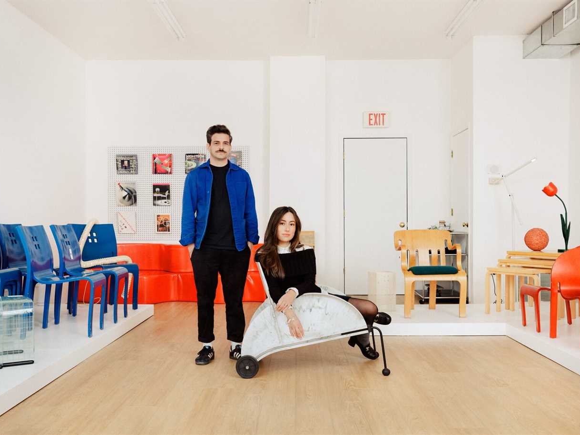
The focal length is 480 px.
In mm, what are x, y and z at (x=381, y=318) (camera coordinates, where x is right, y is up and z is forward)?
(610, -672, 3203)

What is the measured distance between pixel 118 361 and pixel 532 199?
4848 millimetres

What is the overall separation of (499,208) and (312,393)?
13.0ft

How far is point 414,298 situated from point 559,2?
3596 mm

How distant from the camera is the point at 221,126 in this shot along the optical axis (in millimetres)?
3246

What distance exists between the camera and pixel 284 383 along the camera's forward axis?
288 centimetres

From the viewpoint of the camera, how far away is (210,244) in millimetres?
3295

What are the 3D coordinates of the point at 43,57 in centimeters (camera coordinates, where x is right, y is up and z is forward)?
(-280, 182, 546)

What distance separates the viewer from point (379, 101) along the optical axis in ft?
21.4

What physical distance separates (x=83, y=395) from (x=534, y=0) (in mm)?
5191

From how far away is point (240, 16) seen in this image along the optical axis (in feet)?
16.8

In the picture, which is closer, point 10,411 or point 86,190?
point 10,411

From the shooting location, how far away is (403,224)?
255 inches

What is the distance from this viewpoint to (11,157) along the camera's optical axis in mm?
4874

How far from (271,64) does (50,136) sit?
9.40 feet

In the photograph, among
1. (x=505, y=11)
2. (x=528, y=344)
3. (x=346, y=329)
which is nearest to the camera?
(x=346, y=329)

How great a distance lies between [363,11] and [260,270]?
10.8 ft

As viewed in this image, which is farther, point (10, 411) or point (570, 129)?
point (570, 129)

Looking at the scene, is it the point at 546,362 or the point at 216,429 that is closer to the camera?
the point at 216,429

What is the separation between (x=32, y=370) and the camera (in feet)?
9.12

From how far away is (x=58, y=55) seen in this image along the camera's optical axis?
5.81 m

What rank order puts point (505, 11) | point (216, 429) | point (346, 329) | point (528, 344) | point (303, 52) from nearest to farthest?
point (216, 429), point (346, 329), point (528, 344), point (505, 11), point (303, 52)

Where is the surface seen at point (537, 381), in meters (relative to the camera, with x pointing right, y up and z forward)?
(1.50, -0.99, 2.90)
